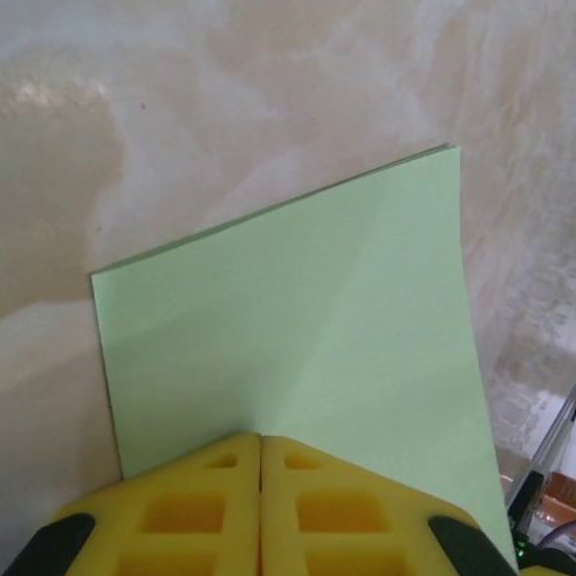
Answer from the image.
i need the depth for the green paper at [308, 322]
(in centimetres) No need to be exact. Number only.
10
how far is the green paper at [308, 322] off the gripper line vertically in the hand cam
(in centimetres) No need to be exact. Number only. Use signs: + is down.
-2
